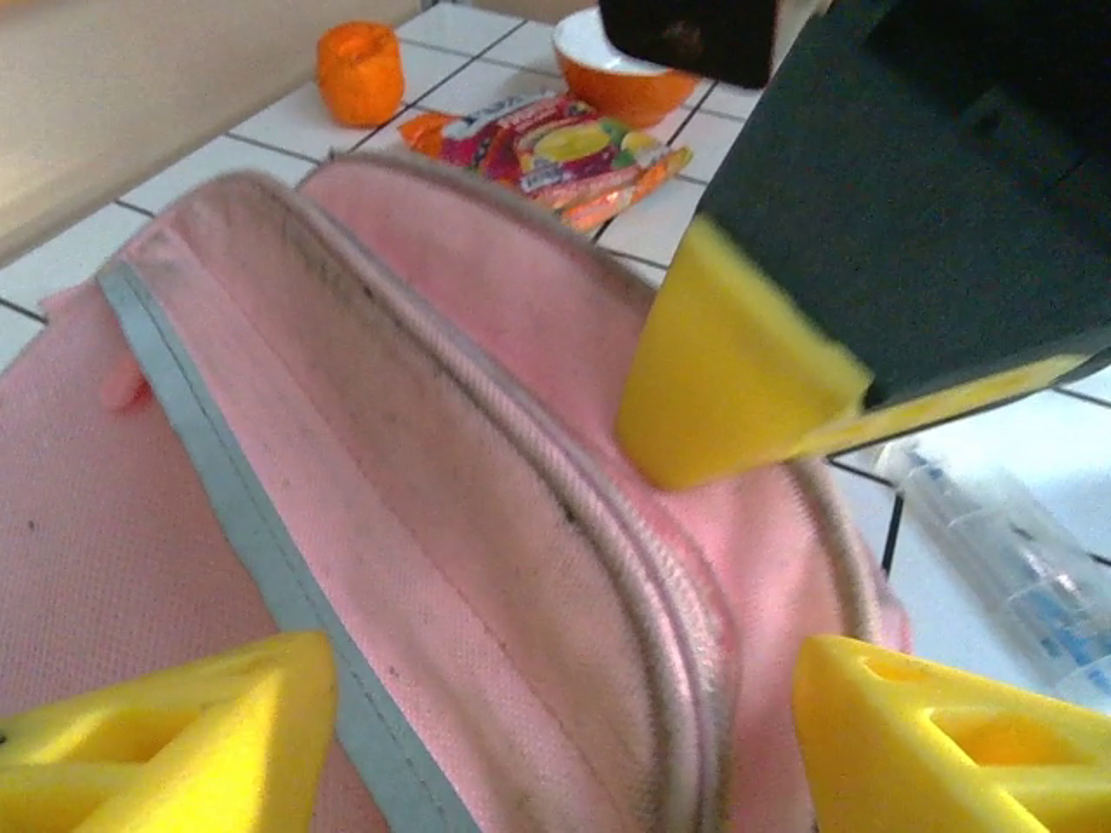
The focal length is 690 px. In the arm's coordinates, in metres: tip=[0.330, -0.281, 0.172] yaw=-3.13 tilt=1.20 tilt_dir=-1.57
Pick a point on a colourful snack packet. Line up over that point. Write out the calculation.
Colourful snack packet: pixel (545, 146)
Where the gripper would land: below the picture
Offset right in the picture ≈ -0.006 m
Offset up in the picture ≈ 0.381 m
Picture right, in the arm's axes = (cos(yaw), sin(yaw)) = (cos(-3.13), sin(-3.13)) = (-1.000, -0.012)
Picture up, in the arm's axes = (-sin(yaw), cos(yaw)) = (0.012, -1.000)
Move = offset right × picture right + offset up × picture up = -0.006 × (-1.000, -0.012) + 0.381 × (0.012, -1.000) = (0.011, -0.381) m
New position = tip + move = (0.330, -0.281) + (0.011, -0.381) = (0.341, -0.662) m
Length of the move = √(0.011² + (-0.381)²) = 0.381 m
Lined up to begin with (within 0.02 m)? 0.381 ≥ 0.02, so no
